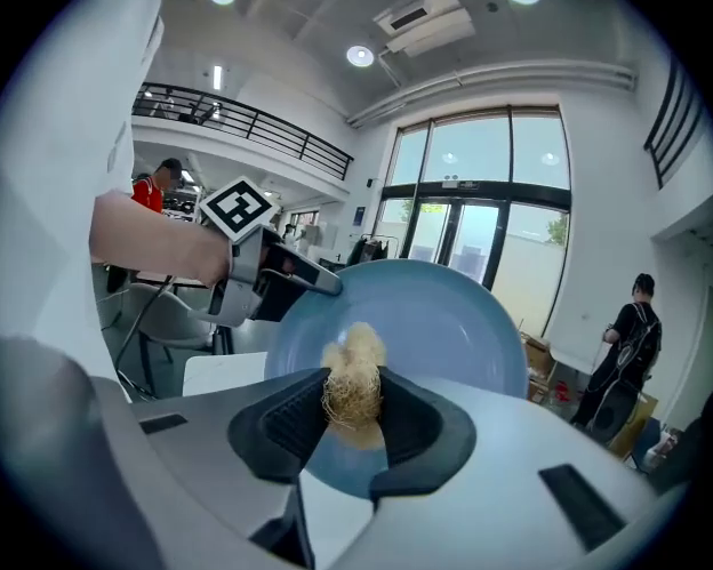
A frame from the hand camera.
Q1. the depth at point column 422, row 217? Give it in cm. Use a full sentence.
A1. Point column 422, row 217 has a depth from the camera of 306.7 cm.

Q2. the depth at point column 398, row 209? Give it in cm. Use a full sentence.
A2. Point column 398, row 209 has a depth from the camera of 347.1 cm.

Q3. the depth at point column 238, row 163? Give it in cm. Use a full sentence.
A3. Point column 238, row 163 has a depth from the camera of 294.2 cm.

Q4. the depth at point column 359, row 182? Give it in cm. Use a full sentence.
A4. Point column 359, row 182 has a depth from the camera of 396.5 cm.

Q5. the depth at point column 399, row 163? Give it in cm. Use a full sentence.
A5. Point column 399, row 163 has a depth from the camera of 348.6 cm.

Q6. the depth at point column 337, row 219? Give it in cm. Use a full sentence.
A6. Point column 337, row 219 has a depth from the camera of 451.9 cm.

